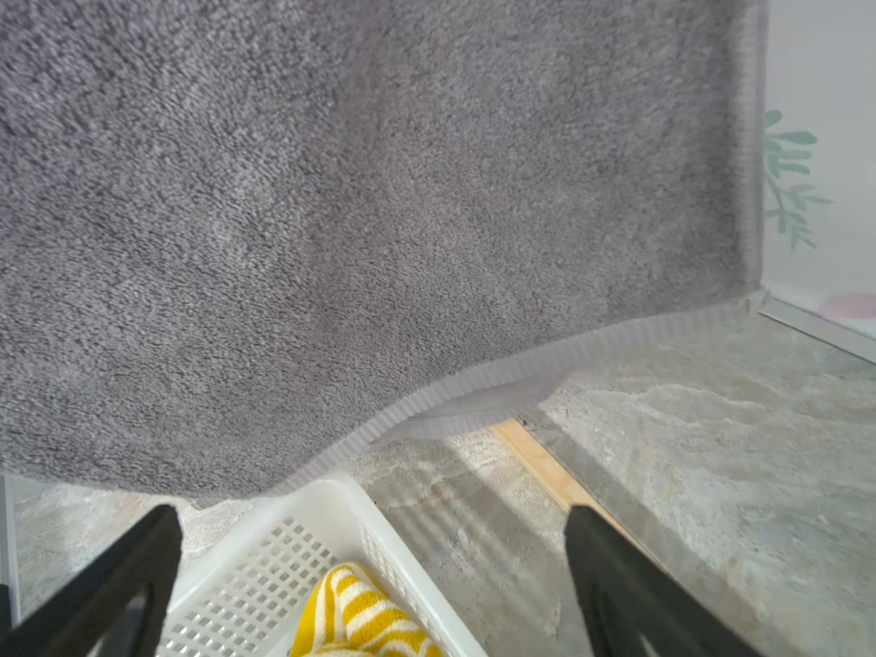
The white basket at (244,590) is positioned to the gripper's left.
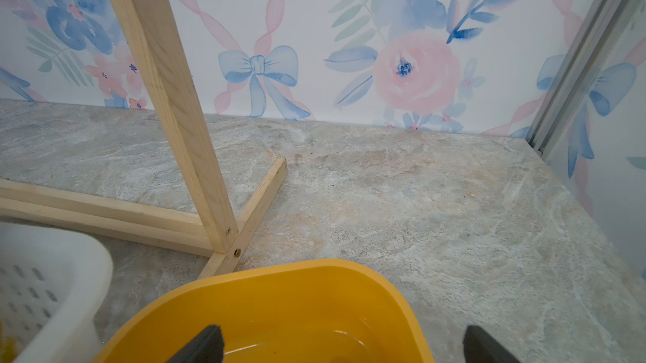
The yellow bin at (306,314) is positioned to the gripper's left.
